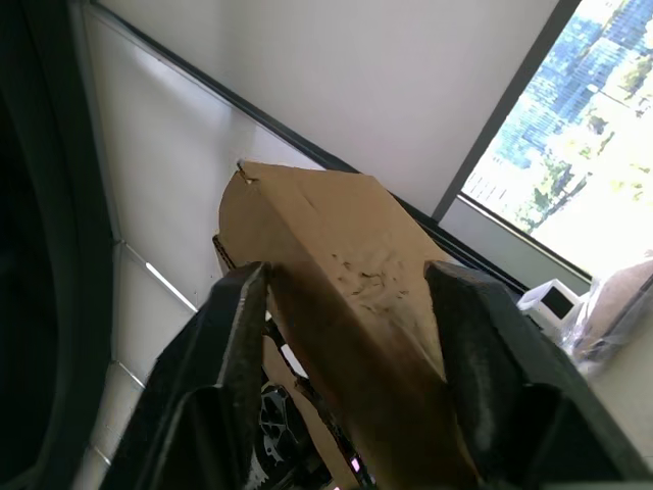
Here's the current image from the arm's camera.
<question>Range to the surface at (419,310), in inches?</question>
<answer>4 inches.</answer>
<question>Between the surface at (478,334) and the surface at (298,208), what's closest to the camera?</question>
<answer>The surface at (478,334).</answer>
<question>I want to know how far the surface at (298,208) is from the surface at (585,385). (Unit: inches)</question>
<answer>3 inches.</answer>
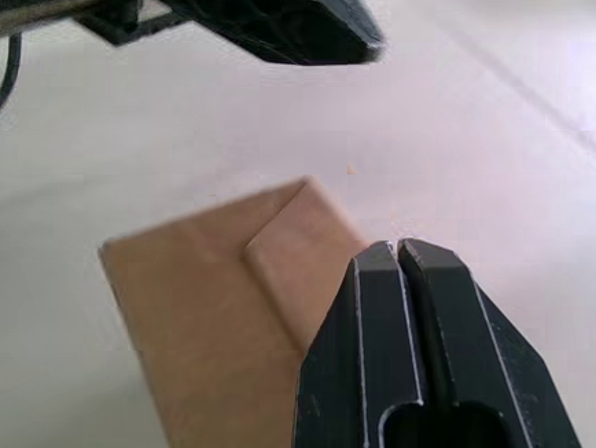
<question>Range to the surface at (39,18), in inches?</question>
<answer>5 inches.</answer>
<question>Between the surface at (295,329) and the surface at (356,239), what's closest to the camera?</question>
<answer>The surface at (295,329).</answer>
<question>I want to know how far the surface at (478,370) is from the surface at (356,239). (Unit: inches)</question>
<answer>4 inches.</answer>
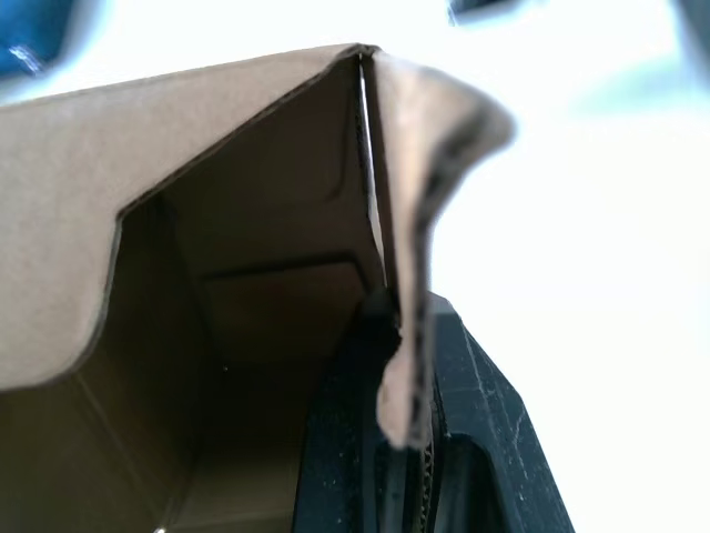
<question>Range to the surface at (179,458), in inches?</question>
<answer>4 inches.</answer>
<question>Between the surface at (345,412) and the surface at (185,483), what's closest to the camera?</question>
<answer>The surface at (345,412).</answer>
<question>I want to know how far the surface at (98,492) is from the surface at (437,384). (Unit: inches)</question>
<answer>3 inches.</answer>
